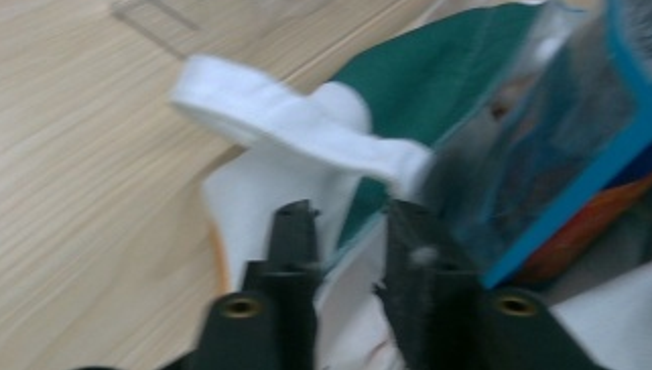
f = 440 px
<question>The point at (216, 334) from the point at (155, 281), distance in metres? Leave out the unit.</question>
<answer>0.17</answer>
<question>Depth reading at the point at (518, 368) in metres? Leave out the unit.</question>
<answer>0.06</answer>
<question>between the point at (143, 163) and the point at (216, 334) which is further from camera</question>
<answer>point at (143, 163)</answer>
